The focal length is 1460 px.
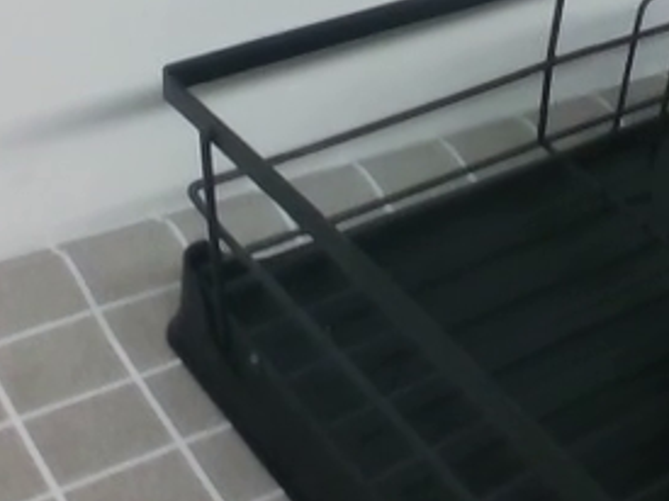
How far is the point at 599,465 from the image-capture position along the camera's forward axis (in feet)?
1.825

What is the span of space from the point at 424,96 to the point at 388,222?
0.249 feet

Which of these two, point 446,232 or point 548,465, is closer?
point 548,465

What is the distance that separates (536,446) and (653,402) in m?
0.199

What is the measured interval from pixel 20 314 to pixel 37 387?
4.1 centimetres

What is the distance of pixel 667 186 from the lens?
2.263 feet

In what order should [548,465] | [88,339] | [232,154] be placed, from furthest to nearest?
[88,339] → [232,154] → [548,465]

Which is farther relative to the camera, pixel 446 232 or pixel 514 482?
pixel 446 232

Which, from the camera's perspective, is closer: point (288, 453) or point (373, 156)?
point (288, 453)

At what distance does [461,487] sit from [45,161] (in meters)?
0.219

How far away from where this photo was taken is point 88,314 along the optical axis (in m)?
0.615

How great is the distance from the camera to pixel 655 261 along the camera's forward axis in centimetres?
64.7

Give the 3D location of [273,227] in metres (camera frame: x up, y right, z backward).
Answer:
(0.010, -0.027, -0.659)

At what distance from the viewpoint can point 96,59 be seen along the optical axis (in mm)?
583

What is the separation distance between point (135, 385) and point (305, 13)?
0.169m

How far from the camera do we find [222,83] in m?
0.628

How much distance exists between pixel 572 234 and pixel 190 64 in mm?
212

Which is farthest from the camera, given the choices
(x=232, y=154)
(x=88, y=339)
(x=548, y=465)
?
(x=88, y=339)

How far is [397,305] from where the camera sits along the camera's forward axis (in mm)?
438

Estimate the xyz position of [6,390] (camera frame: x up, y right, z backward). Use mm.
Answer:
(-53, -126, -581)

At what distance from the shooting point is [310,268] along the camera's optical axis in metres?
0.627

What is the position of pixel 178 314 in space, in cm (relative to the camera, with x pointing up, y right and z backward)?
(-2.6, -6.3, -60.0)

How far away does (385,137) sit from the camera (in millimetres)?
702
